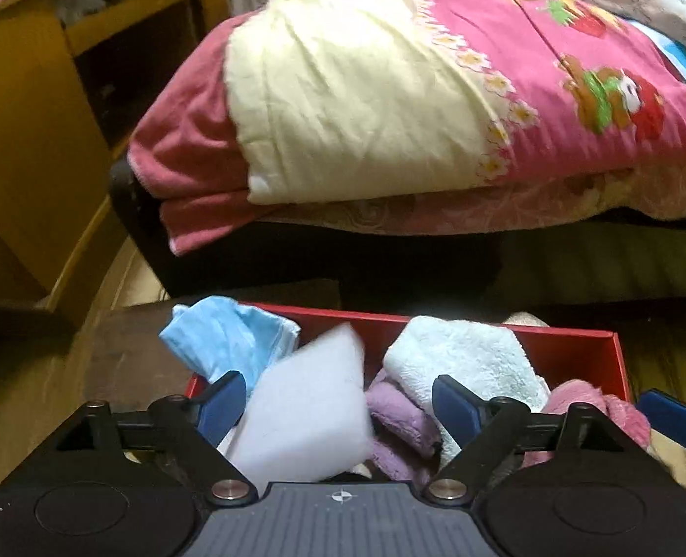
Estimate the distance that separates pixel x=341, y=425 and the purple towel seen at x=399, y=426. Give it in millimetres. 44 mm.
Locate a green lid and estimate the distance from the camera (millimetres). I'd need a view that shows the green lid, and this one doesn't.
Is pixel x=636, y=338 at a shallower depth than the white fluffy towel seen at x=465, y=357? Nope.
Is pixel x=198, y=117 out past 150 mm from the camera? Yep.
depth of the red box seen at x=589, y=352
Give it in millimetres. 207 mm.
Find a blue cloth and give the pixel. x=224, y=338
